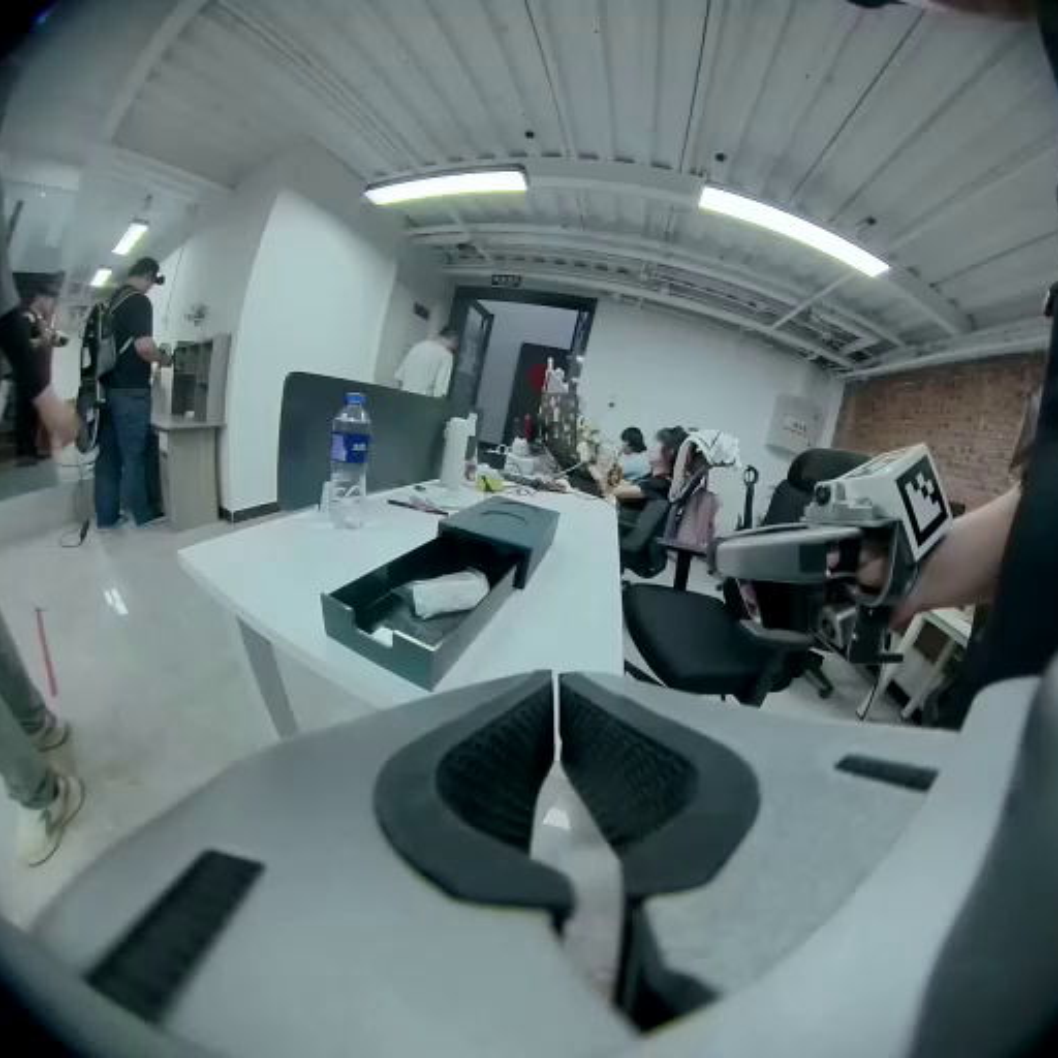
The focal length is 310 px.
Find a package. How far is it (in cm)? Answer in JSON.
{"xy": [449, 592], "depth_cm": 35.0}
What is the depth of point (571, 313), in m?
3.505
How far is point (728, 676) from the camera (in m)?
0.730
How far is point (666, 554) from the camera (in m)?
1.639
